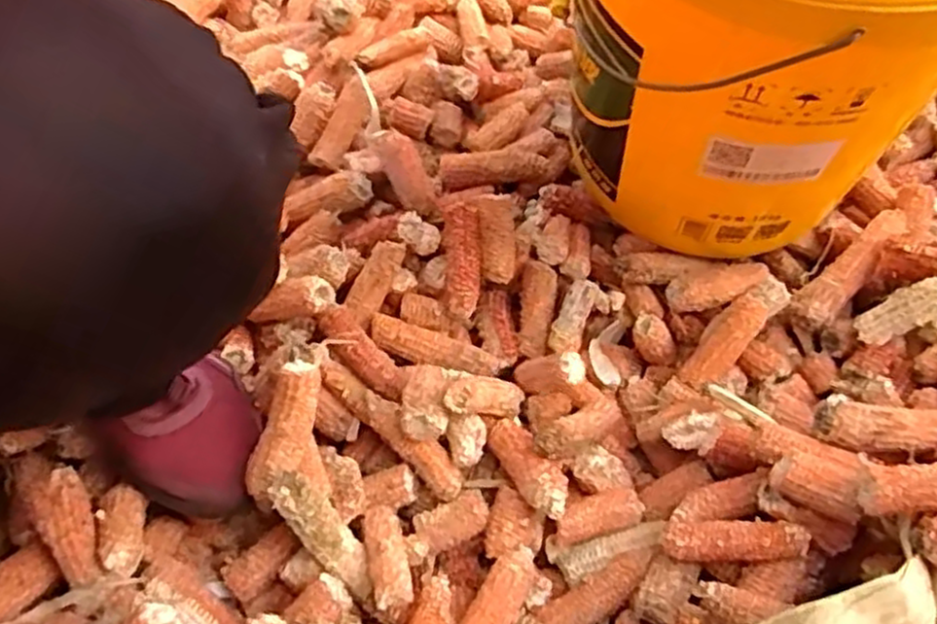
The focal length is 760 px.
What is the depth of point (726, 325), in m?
0.62
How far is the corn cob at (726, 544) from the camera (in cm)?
50.4
